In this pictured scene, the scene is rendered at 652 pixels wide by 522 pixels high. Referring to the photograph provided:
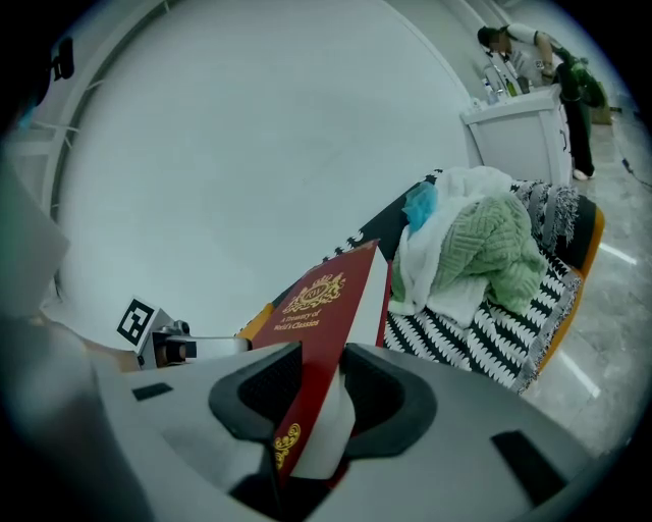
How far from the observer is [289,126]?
0.44 meters

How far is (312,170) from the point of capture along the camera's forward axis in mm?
515

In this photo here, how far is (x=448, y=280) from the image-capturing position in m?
0.34

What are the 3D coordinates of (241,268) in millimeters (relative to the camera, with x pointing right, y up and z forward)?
(-362, -17, 609)

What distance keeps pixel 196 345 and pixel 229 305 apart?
63.9cm

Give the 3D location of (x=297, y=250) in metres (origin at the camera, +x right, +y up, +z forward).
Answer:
(-0.117, 0.058, 0.615)

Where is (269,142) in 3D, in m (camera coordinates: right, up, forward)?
(-0.209, 0.445, 0.455)

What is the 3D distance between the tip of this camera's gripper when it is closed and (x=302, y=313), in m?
0.04

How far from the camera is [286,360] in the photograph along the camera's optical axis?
0.259 ft

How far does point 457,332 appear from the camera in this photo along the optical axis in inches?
12.69

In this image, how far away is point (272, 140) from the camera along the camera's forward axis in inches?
17.87

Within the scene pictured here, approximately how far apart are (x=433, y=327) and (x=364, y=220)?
17.86 inches

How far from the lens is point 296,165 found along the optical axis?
19.71 inches

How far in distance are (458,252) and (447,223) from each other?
8.0 centimetres

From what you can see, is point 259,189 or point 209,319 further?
point 209,319

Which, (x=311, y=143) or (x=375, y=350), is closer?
(x=375, y=350)

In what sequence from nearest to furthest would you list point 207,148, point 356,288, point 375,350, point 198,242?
point 375,350, point 356,288, point 207,148, point 198,242

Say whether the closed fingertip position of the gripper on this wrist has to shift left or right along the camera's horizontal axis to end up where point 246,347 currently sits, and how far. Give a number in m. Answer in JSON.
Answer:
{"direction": "left", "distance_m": 0.089}

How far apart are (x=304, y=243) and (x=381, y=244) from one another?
303mm

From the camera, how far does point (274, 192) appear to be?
0.52 m

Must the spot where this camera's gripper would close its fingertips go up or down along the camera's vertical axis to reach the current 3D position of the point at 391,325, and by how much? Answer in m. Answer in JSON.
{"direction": "down", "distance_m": 0.160}

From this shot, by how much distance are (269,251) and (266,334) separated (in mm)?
494

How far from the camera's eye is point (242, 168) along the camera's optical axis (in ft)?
1.56

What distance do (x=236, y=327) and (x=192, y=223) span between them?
55.1cm

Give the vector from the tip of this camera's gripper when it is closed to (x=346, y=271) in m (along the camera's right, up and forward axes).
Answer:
(0.029, 0.045, 0.060)

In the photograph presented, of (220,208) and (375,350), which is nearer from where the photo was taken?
(375,350)

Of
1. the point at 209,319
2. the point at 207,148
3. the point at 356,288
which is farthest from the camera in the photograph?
the point at 209,319
